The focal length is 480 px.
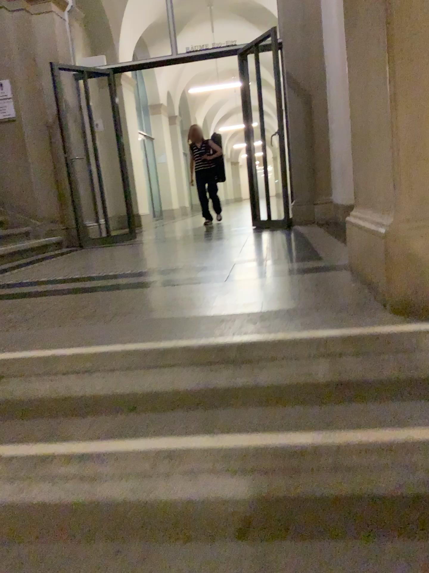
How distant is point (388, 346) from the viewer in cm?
140

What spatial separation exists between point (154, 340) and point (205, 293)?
615mm

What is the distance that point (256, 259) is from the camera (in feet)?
9.06

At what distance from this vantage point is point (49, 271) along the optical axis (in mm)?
3334

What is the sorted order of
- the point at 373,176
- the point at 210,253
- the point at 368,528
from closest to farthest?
1. the point at 368,528
2. the point at 373,176
3. the point at 210,253

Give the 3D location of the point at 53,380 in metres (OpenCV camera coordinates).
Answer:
(-0.51, 0.32, 1.51)

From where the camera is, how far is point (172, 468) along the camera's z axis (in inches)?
47.2

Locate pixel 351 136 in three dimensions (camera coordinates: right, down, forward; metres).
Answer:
(0.57, -0.60, 1.98)

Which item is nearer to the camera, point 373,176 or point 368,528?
point 368,528

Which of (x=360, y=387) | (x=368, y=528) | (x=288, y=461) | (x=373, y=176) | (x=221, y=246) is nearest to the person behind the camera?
(x=368, y=528)

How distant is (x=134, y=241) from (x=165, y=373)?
9.70ft

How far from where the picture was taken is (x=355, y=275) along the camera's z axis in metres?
2.04

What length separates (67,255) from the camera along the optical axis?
3986 mm

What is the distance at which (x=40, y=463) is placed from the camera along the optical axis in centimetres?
124

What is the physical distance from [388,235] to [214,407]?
760 mm

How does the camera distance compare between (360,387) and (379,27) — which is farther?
(379,27)

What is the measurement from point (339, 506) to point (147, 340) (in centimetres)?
71

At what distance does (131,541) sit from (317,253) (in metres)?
2.03

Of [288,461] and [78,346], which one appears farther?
[78,346]

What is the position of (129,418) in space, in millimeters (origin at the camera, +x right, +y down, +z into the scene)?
(-230, 379, 1306)

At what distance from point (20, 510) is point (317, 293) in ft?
3.93

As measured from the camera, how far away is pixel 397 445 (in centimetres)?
110

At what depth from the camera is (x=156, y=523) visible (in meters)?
1.10
